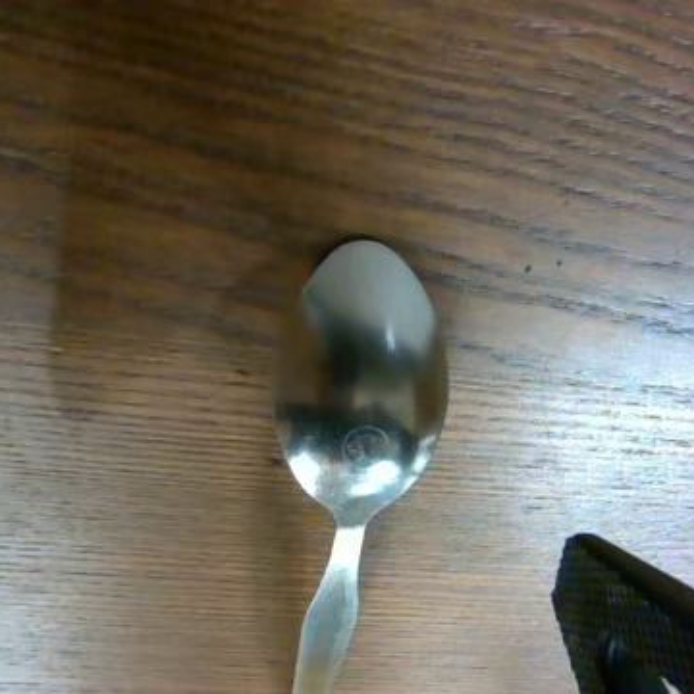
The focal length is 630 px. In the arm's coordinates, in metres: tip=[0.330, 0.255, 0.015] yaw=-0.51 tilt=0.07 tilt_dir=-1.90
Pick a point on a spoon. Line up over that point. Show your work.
Spoon: at (363, 359)
Spot straight below the gripper: (267, 463)
Offset right in the image ≈ 0.014 m
Offset up in the image ≈ 0.030 m
Image right, in the arm's axes = (cos(yaw), sin(yaw)) = (cos(-0.51), sin(-0.51)) = (0.873, -0.488)
Image up, in the arm's axes = (-sin(yaw), cos(yaw)) = (0.488, 0.873)
Move = offset right × image right + offset up × image up = 0.014 × (0.873, -0.488) + 0.030 × (0.488, 0.873) = (0.027, 0.019) m
New position = tip + move = (0.330, 0.255) + (0.027, 0.019) = (0.357, 0.274) m
Length of the move = √(0.027² + 0.019²) = 0.033 m
Already lined up (within 0.02 m)? 0.033 ≥ 0.02, so no
